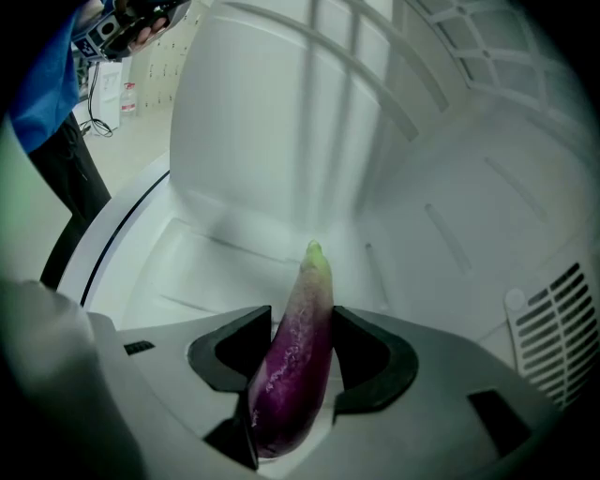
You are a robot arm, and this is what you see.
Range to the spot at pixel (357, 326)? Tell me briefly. Its depth is about 65mm.
